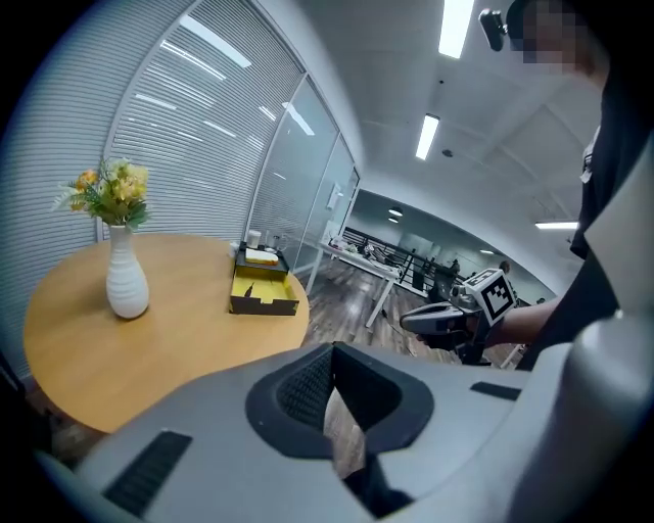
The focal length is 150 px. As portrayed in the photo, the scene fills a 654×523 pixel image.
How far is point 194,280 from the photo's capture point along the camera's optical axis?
415 mm

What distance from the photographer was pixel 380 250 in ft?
6.54

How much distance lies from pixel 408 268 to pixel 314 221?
9.951 feet

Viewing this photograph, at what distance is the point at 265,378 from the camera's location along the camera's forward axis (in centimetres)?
6.0

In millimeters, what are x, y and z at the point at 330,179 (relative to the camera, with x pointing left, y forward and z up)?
(-29, 2388, 1406)

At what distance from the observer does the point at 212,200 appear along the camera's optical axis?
0.92 m

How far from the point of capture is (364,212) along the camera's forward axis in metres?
4.36

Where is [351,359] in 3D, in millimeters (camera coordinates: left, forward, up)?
(-14, 85, -59)

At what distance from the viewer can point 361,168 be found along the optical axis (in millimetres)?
3329

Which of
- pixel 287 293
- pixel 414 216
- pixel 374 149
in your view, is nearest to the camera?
pixel 287 293

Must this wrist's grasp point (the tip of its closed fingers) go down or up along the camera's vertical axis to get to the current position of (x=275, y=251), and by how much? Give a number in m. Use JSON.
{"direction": "up", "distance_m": 0.109}

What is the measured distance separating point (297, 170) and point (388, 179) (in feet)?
9.13

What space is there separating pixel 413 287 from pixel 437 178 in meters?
2.95

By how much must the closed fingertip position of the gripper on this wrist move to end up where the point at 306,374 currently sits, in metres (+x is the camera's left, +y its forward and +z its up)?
(0.020, -0.037, -0.007)

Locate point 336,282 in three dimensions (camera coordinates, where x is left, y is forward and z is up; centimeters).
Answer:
(-15.2, 295.3, -37.3)

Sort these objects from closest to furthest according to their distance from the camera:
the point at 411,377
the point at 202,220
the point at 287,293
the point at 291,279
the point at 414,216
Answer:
the point at 411,377 → the point at 287,293 → the point at 291,279 → the point at 202,220 → the point at 414,216

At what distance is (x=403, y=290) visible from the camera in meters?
3.98

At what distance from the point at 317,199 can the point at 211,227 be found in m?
1.66

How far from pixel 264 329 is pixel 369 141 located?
3.92 meters

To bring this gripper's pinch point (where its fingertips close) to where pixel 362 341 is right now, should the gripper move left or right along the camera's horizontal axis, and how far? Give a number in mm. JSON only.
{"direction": "right", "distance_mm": 361}

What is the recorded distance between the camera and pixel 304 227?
2316 millimetres

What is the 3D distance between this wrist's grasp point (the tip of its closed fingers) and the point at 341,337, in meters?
1.62

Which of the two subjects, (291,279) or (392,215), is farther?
(392,215)

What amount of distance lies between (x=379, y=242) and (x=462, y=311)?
171.65 inches

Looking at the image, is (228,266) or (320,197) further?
(320,197)

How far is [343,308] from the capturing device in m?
2.12
